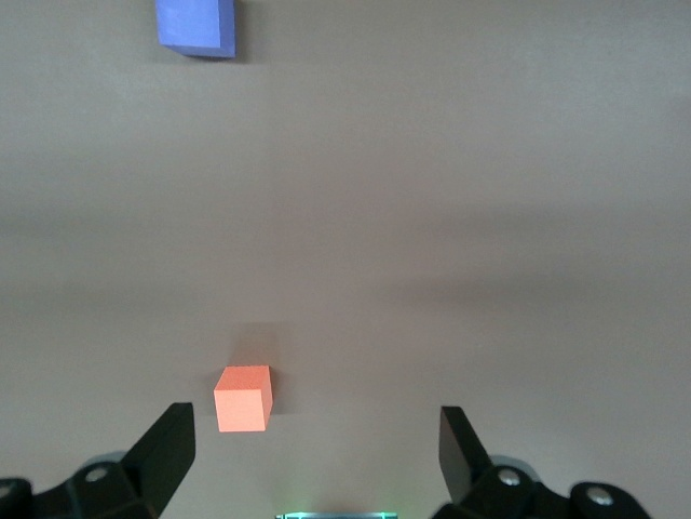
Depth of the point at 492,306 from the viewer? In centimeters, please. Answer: 56.0 cm
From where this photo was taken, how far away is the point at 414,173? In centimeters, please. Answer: 50.5 cm
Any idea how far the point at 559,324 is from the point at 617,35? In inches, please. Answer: 14.0 in
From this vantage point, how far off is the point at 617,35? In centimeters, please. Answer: 46.2 cm
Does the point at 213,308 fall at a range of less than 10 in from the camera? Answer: no
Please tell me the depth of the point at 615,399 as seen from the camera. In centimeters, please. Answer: 60.9 cm
